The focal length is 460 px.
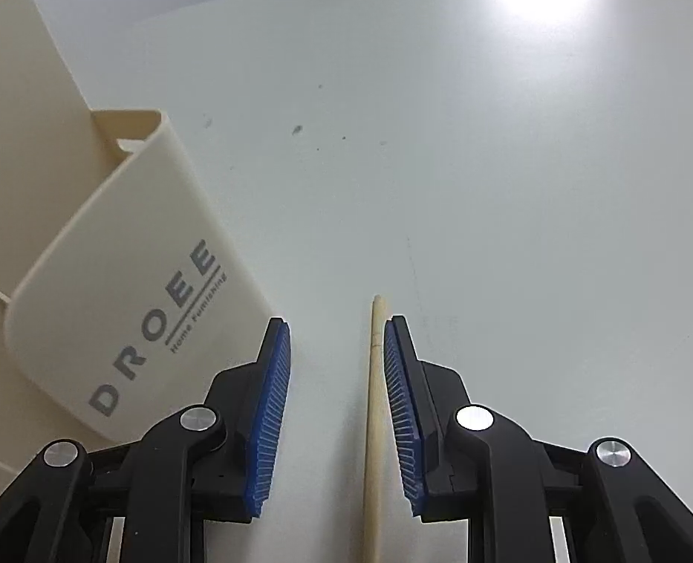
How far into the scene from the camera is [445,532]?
14.0 centimetres

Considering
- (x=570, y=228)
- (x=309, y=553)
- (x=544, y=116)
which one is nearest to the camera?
(x=309, y=553)

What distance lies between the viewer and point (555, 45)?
310 mm

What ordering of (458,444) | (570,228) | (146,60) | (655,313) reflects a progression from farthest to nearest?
(146,60)
(570,228)
(655,313)
(458,444)

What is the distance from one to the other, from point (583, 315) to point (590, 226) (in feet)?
0.174

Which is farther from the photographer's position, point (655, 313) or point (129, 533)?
point (655, 313)

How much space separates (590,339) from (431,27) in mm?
328

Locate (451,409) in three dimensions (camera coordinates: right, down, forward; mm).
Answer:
(21, 26, 86)

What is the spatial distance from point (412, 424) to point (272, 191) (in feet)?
0.696

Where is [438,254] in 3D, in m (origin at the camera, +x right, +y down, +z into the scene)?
(0.044, -0.013, 0.216)

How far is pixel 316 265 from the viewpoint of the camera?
0.223 m

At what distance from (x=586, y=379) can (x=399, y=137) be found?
0.610 feet

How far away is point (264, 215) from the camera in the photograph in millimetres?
259

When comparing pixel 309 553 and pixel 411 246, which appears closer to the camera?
pixel 309 553

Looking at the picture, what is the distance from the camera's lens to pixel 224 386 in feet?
0.307

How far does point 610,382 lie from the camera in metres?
0.158

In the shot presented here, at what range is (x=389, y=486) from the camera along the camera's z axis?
0.153 metres

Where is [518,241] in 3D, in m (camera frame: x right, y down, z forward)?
(0.083, -0.018, 0.209)

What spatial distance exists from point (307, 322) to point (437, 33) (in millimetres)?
302

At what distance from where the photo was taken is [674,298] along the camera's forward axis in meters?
0.169

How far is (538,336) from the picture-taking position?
7.03 inches

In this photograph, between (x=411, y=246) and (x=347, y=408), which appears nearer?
(x=347, y=408)

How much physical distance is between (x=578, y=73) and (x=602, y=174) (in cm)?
11.7
